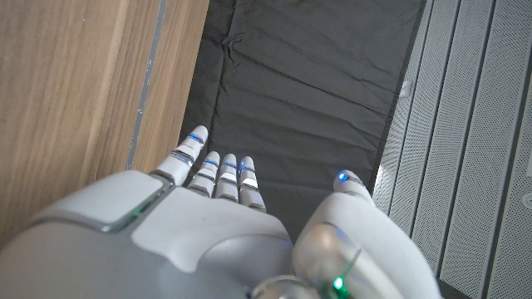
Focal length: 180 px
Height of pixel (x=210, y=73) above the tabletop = 0.031 metres.
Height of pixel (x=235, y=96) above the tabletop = 0.124 metres.
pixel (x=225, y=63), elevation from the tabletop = 0.068 metres.
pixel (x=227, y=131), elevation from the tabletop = 0.123 metres.
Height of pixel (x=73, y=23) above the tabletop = 0.000 metres.
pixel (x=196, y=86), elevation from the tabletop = 0.000 metres.
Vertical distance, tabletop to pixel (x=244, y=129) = 0.178 metres.
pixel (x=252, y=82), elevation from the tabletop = 0.170 metres.
